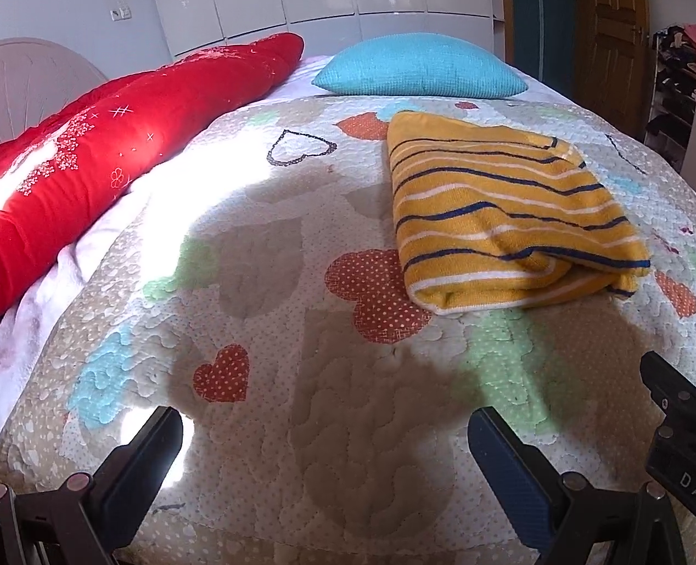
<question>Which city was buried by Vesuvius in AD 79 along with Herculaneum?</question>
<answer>Pompeii</answer>
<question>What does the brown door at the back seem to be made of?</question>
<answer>Wood</answer>
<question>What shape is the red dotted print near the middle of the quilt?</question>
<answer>It is heart-shaped.</answer>
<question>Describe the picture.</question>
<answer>A folded yellow striped cloth lies on a patterned quilt on a bed, with a blue pillow, a red bedding bundle and dark gripper jaws in view.</answer>
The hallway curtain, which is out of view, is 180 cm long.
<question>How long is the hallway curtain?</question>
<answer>180 cm</answer>
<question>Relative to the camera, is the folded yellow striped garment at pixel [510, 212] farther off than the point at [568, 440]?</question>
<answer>Yes</answer>
